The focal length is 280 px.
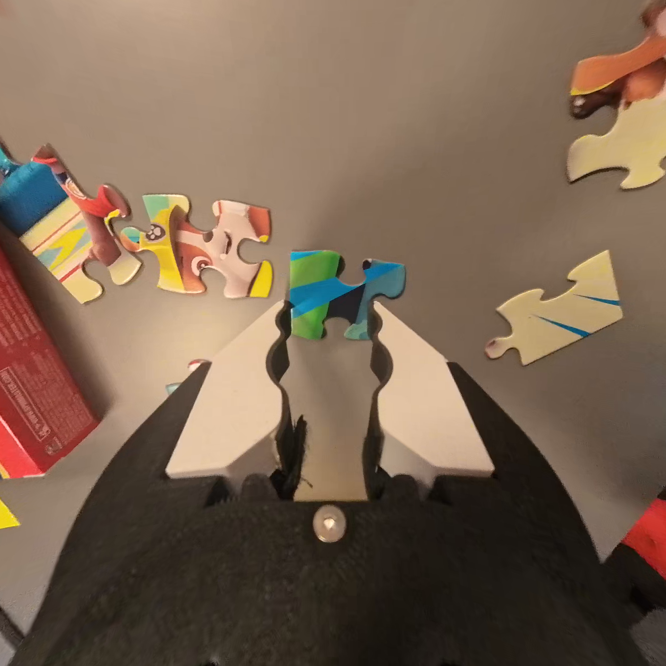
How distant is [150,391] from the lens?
17.6 centimetres

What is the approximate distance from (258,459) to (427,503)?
0.125 ft

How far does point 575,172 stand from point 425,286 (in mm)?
81

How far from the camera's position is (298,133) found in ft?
0.40

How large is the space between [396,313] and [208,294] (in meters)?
0.10

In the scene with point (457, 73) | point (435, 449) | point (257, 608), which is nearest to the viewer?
point (257, 608)

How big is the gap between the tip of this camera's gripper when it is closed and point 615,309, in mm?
157

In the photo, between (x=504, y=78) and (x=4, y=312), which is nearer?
(x=504, y=78)

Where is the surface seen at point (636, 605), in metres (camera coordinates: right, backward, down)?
(0.545, -0.501, 0.489)

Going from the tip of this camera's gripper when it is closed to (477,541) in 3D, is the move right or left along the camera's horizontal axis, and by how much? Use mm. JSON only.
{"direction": "right", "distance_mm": 25}

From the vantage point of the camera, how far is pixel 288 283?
14.9 cm

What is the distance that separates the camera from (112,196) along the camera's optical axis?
0.427 ft

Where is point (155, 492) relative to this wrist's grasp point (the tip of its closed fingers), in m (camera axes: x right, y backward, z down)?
(-0.037, 0.094, 0.048)

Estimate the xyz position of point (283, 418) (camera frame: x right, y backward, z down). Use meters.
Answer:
(-0.013, -0.074, 0.023)

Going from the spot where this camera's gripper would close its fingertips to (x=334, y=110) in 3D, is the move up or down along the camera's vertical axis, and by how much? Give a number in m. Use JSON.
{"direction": "up", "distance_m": 0.079}

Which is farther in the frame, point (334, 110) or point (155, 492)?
point (334, 110)

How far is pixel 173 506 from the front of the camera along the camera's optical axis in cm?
5.6

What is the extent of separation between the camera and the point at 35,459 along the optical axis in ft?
0.48

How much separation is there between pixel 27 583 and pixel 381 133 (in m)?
0.47

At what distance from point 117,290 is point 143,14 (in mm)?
115

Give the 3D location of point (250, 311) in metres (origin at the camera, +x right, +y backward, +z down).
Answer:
(-0.046, -0.156, -0.012)

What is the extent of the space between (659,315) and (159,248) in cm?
27.4

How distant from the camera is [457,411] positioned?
0.251ft

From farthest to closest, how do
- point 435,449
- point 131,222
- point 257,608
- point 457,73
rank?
point 131,222 → point 457,73 → point 435,449 → point 257,608

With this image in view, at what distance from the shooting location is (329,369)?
0.17m

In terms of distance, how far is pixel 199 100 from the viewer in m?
0.12
